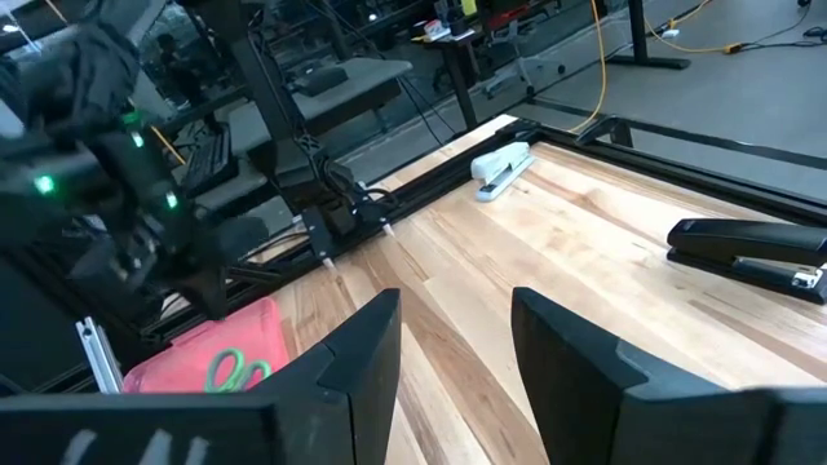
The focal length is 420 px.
How do I get the white stapler at (498, 167) to the location of the scissors at (237, 380)? Answer in camera directions: left/right, up/down, forward/back. (Unit: meters) Positive means right and down and forward.
-0.341, 0.280, -0.144
Does the white stapler have a width larger than 0.029 metres? Yes or no?
yes
